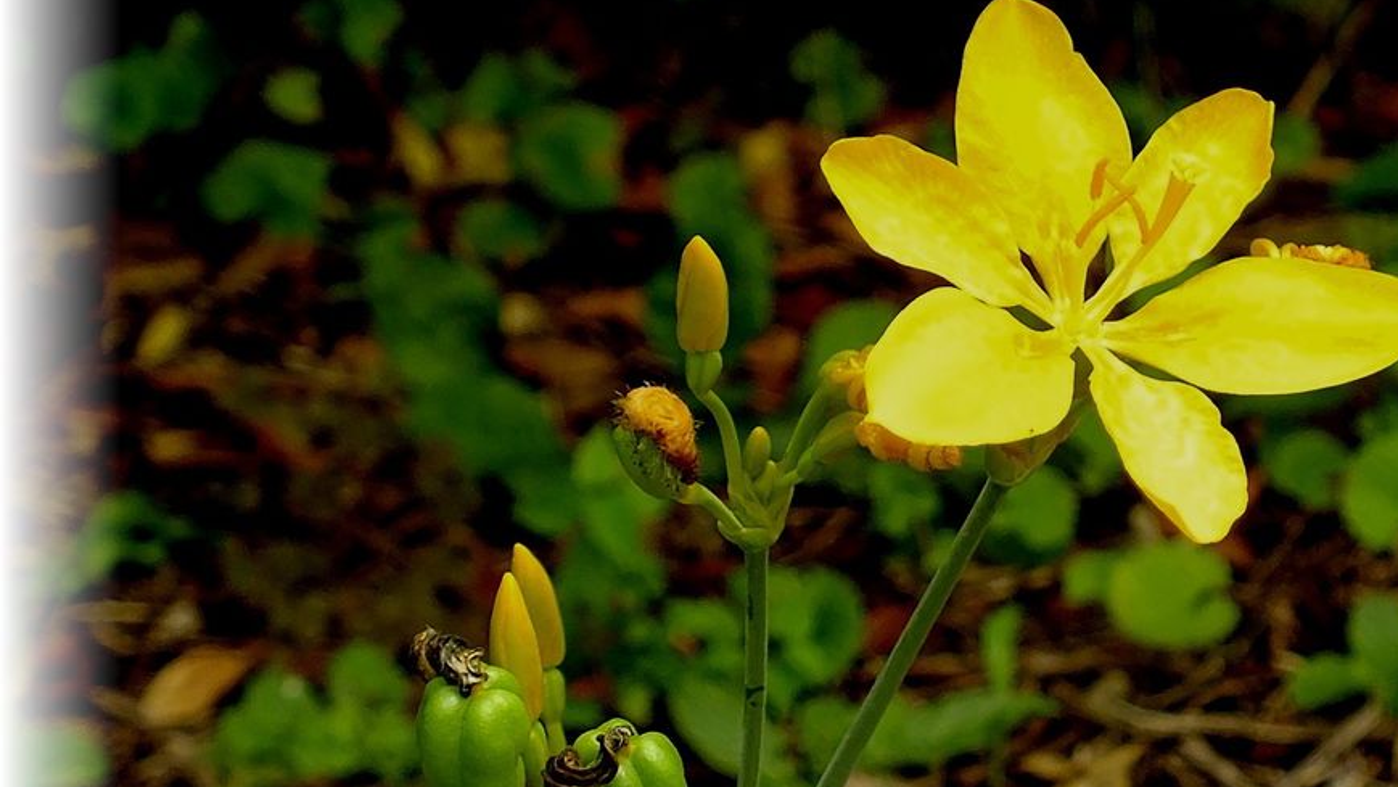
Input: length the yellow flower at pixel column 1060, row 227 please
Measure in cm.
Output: I'd put the yellow flower at pixel column 1060, row 227 at 5.1 cm.
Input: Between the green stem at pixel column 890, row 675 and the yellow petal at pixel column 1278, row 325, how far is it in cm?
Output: Approximately 4.7 cm.
